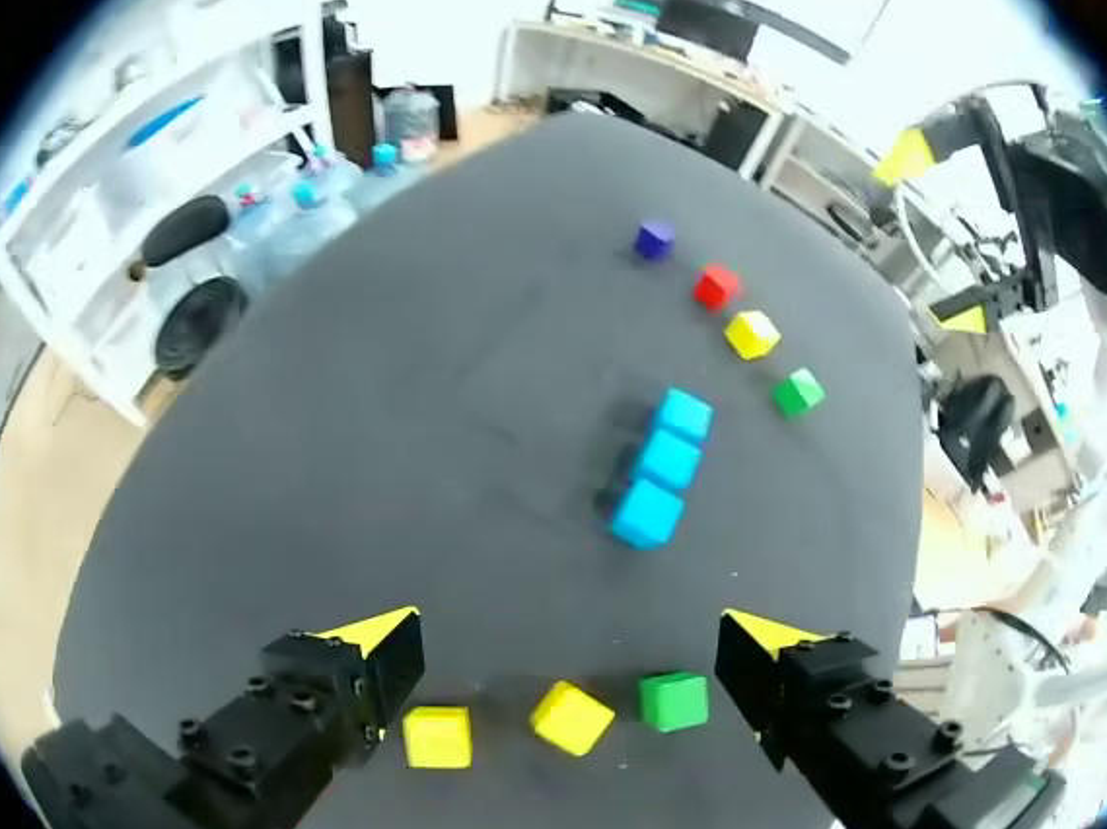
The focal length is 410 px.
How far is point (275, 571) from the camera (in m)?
0.207
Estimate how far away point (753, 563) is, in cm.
27.2
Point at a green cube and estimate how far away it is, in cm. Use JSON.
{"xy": [674, 699], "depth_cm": 19.9}
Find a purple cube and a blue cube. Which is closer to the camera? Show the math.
Purple cube: pixel (656, 234), depth ≈ 34.7 cm
Blue cube: pixel (648, 514), depth ≈ 23.8 cm
Compare the depths: 23.8 < 34.7
Closer: blue cube
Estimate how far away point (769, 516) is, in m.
0.289
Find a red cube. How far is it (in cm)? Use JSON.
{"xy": [716, 290], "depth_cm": 34.0}
